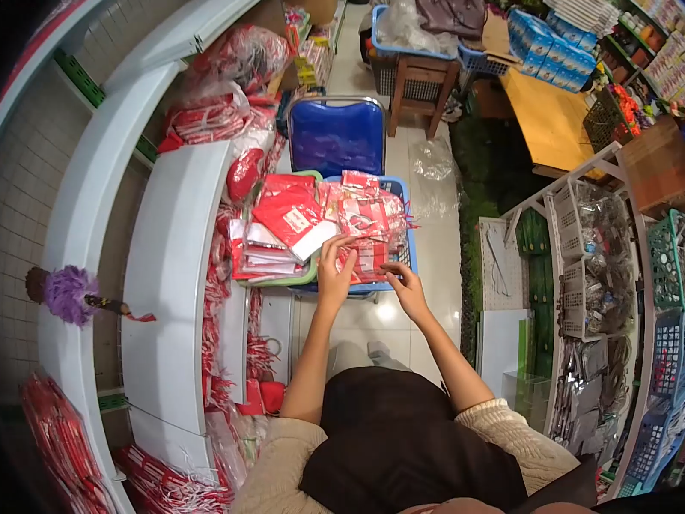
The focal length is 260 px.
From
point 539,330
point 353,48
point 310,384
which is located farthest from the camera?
point 353,48

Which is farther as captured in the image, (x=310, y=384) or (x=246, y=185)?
(x=246, y=185)

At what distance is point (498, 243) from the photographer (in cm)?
133.2

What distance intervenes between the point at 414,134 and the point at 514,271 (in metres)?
1.085

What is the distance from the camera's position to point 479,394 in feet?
1.245

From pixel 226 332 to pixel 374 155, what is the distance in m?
0.867

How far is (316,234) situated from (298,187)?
20.0 cm

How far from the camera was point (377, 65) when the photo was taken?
3.664 feet

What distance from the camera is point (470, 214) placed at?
4.660 feet

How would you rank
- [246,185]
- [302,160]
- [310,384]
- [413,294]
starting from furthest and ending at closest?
[302,160], [246,185], [413,294], [310,384]

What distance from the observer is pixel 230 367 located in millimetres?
894

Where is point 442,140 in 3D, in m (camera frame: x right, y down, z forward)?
(0.661, -0.797, 1.566)

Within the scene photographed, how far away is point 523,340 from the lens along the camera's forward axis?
3.739 feet

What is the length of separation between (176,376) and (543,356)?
1.671 metres

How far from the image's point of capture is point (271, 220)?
79.6 cm

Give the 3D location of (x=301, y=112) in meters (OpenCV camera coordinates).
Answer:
(-0.143, -0.466, 0.756)

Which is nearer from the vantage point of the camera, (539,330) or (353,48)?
(539,330)

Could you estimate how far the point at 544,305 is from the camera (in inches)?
43.86

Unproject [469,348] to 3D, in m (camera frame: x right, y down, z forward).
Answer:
(0.679, 0.501, 1.248)

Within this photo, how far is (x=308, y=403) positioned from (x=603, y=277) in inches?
45.59

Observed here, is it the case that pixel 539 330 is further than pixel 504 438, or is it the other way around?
pixel 539 330

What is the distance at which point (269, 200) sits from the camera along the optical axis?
2.780ft

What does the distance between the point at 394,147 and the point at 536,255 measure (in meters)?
1.144
